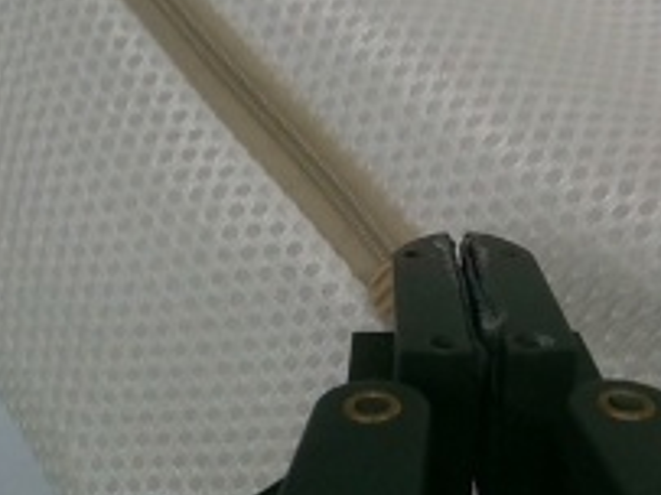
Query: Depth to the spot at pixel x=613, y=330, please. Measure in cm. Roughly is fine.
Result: 10
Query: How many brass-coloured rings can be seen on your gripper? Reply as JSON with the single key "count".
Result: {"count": 2}
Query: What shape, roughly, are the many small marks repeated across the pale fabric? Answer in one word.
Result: Dots
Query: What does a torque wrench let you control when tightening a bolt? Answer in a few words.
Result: How much turning force is applied
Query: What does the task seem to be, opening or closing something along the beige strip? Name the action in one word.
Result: Zipping
